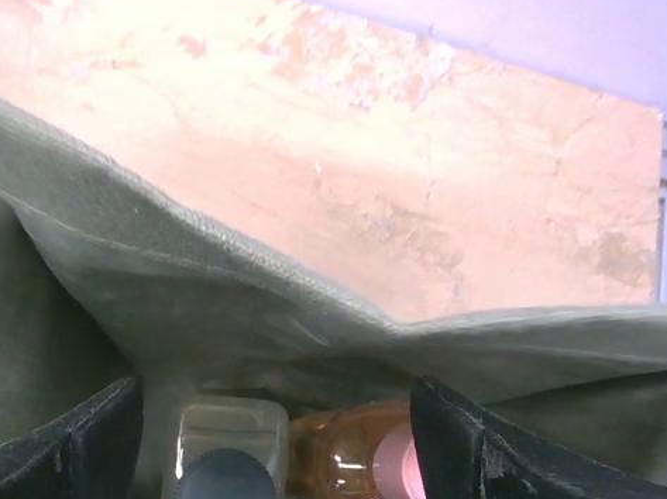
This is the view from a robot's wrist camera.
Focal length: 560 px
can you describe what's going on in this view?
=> the camera is looking down into an open fabric bag or bin, with a couple of see-through containers near the bottom of the view between two dark gripper fingers. behind the fabric edge is a worn, pinkish-tan surface with patchy marks, and there's a pale lilac area at the top right.
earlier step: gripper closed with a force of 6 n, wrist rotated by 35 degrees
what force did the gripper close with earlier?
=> it closed with a force of 6 n.
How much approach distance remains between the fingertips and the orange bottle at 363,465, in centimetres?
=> Approximately 0.7 cm.
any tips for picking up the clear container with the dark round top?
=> grip it gently by its sides and lift it straight up so it doesn't snag on the fabric.
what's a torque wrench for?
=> it's for tightening bolts or nuts to a specific torque so they aren't too loose or too tight.
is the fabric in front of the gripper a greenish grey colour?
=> yes, the fabric is a dull greenish grey.
